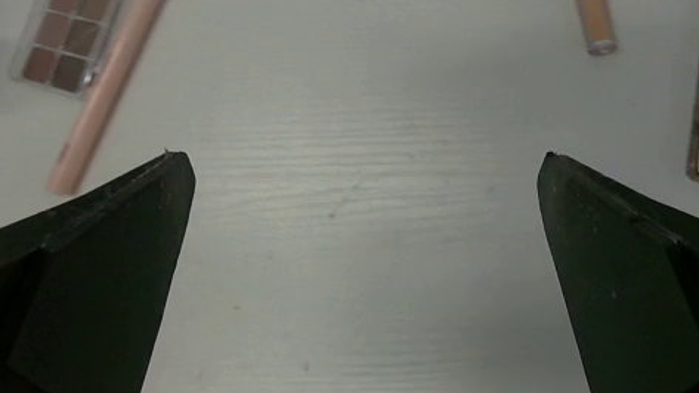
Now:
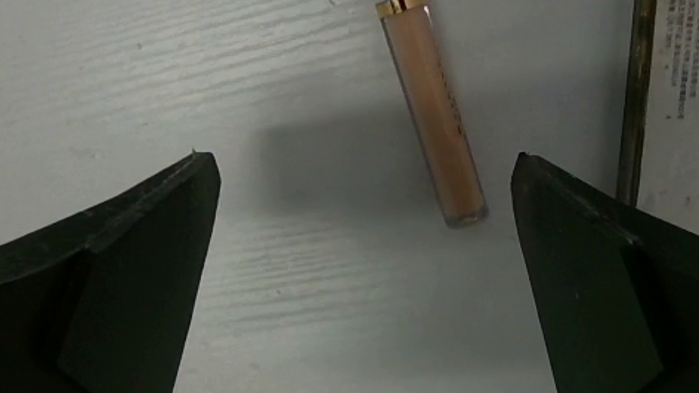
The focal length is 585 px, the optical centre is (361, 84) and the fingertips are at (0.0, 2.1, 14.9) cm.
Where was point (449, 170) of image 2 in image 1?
[594, 15]
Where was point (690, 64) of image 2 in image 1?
out of view
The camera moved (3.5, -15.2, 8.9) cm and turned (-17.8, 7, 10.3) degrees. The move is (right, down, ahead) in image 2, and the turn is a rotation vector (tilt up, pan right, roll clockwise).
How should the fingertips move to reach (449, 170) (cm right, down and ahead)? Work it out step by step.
Match in image 1: (594, 15)
Lens distortion: small
Without the rotation = (594, 15) rotated by (17.8, -7, -10.3) degrees = (500, -213)
Parallax in y = -213 - 170 = -383 px
Pixels from centre = -213 - 84 = -297 px
Depth = (focal length * move down - pixels from centre * move ahead) / parallax = (585 * (-15.2) - (-297) * 8.9) / (-383) = (-8892 - (-2643.3)) / (-383) = -6248.7 / (-383) = 16.3 cm
Right of the camera = (x - centre x) * depth / focal length = (449 - 361) * 16.3 / 585 = 2.5 cm
Down from the camera = (y - centre y) * depth / focal length = (170 - 84) * 16.3 / 585 = 2.4 cm
From the fingertips = (right, down, depth) - fingertips = (2.5, 2.4, 16.3) - (0.0, 2.1, 14.9) = (2.5, 0.3, 1.4) cm
Is that point where the fingertips would close? maybe
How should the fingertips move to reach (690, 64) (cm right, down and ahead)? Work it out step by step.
Match in image 1: out of view, so can't triangulate
Depth ~ 15.0 cm
Right of the camera ~ 8.6 cm
Down from the camera ~ -0.5 cm
From the fingertips = (right, down, depth) - fingertips = (8.6, -0.5, 15.0) - (0.0, 2.1, 14.9) = (8.6, -2.6, 0.1) cm
Is that point where the fingertips would close? no
